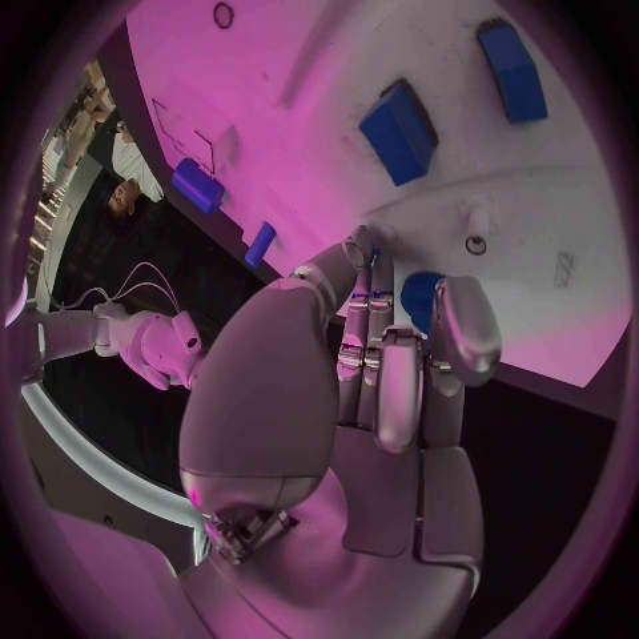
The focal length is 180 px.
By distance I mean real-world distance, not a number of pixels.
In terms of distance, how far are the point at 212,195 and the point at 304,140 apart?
0.15m

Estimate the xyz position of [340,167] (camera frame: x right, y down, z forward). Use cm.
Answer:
(1.0, -6.4, 8.1)

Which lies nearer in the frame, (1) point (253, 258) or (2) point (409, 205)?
(2) point (409, 205)

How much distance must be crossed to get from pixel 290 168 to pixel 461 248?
0.11 metres

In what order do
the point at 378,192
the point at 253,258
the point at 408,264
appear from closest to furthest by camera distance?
1. the point at 378,192
2. the point at 408,264
3. the point at 253,258

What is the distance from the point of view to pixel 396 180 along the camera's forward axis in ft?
0.17

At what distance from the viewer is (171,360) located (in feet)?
0.75

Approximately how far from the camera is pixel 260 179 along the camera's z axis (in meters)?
0.13

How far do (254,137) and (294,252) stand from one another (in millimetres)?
109

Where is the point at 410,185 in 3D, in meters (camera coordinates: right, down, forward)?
(0.040, -0.048, 0.066)

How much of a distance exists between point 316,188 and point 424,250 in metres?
0.08

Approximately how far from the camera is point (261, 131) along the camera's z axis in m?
0.09

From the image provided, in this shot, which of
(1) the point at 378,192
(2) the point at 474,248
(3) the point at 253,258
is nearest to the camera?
(2) the point at 474,248

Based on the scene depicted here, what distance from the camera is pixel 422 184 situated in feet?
0.20

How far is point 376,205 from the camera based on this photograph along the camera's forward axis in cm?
9.1

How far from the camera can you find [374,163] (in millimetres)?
67

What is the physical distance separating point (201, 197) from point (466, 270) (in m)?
0.25

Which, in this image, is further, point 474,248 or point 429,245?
point 429,245

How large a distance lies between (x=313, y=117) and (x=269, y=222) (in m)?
0.11

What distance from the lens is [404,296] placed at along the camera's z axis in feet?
0.45

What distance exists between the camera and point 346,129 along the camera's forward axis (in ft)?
0.20

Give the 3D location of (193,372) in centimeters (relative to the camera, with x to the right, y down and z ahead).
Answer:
(-21.8, 7.2, 25.4)

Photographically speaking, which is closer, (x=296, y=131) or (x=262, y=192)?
(x=296, y=131)
